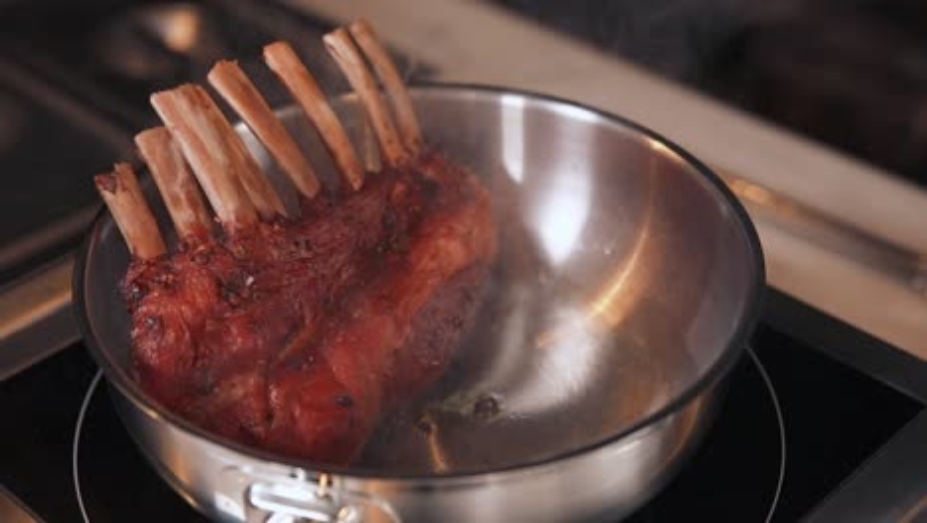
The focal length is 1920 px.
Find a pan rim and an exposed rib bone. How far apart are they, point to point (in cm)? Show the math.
Pan rim: pixel (506, 470), depth ≈ 62.4 cm
Exposed rib bone: pixel (315, 109), depth ≈ 77.0 cm
Difference in the image plane ≈ 14.8 cm
Depth difference = 77.0 - 62.4 = 14.6 cm
Straight-line distance = √(difference in the image plane² + depth difference²) = √(14.8² + 14.6²) = 20.8 cm
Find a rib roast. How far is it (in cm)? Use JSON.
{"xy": [304, 268], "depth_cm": 72.3}
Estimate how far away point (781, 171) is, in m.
0.899
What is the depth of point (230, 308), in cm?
70.3
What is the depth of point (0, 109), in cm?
96.0
